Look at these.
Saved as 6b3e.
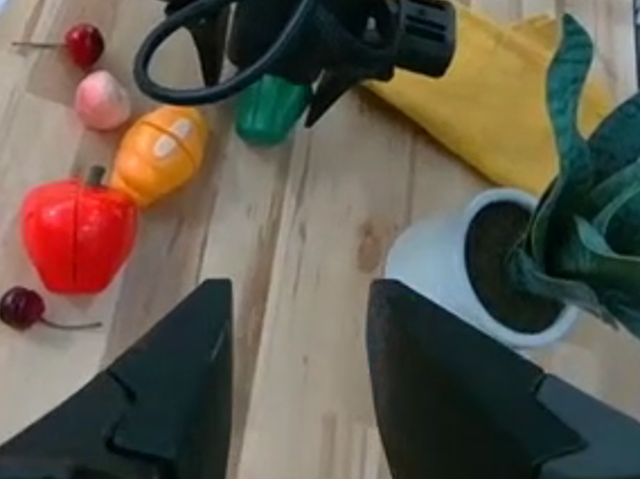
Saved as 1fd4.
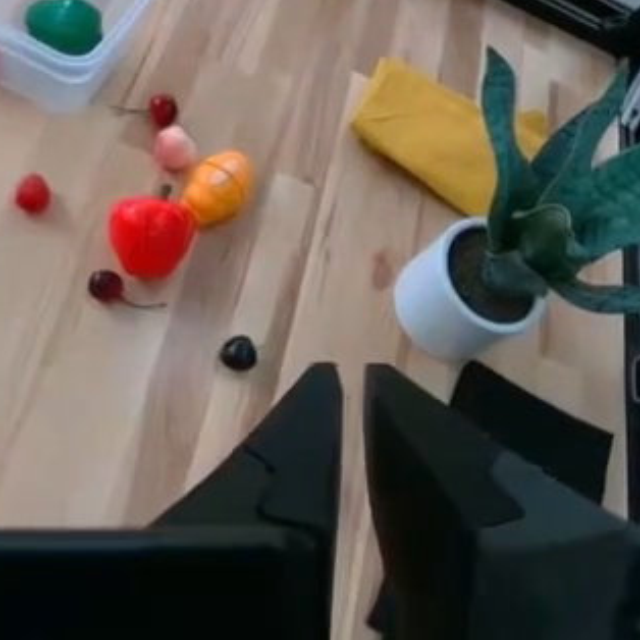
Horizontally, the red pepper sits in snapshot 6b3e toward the left.
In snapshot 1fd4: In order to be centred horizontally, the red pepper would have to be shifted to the right.
